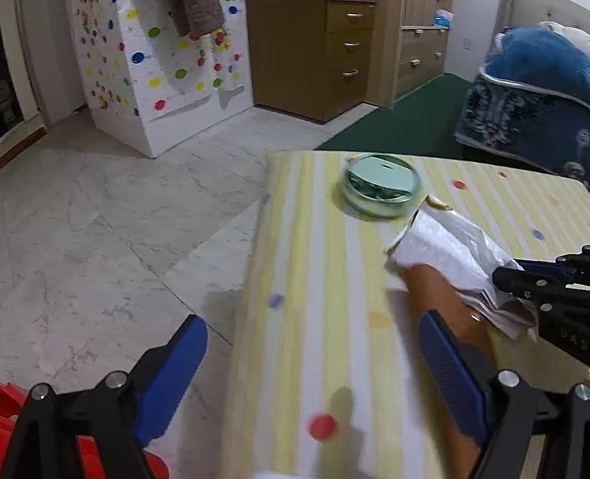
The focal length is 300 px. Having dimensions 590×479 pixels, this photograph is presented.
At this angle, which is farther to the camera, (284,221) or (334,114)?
(334,114)

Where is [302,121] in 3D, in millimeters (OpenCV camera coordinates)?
(30, -551, 1331)

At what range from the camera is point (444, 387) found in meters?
0.080

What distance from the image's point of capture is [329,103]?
4.094ft

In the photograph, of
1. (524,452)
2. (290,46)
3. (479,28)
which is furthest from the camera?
(479,28)

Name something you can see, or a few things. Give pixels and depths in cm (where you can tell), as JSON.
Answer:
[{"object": "blue blanket", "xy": [557, 96]}, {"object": "brown case", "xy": [449, 300], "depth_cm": 15.9}]

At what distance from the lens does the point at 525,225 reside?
233 mm

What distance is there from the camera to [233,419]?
0.155 m

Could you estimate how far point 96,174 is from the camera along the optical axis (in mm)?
1148

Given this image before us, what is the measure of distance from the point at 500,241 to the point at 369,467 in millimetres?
211

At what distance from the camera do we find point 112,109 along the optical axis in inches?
45.67

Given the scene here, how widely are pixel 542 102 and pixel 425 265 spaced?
459 mm

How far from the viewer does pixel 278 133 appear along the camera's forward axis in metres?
1.251

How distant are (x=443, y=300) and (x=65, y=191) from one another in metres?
1.496

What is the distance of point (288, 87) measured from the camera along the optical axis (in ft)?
4.184

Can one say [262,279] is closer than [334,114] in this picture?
Yes

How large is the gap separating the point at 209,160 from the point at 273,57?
58.1 centimetres

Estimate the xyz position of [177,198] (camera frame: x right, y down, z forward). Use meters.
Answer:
(-0.406, -0.141, 0.976)
